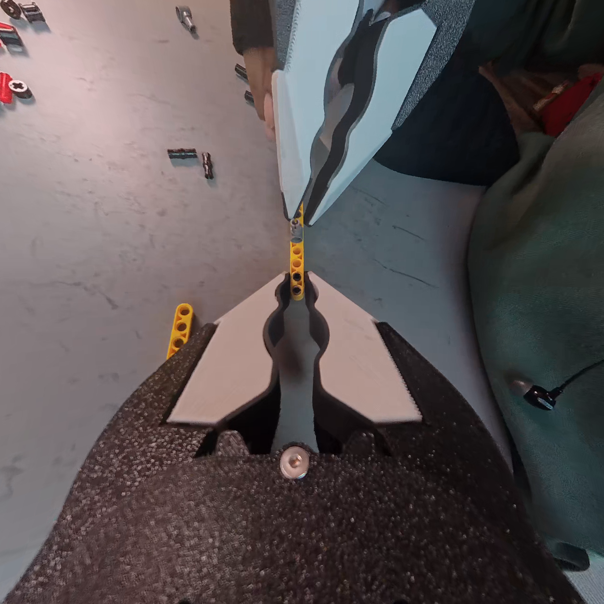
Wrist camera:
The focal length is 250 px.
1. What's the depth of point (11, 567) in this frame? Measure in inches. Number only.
3.7
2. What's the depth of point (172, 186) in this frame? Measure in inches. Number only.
5.9
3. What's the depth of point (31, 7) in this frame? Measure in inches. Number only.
5.5
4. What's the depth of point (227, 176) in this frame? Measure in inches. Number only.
6.4
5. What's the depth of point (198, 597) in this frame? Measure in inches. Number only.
1.5
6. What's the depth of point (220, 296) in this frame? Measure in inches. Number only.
5.6
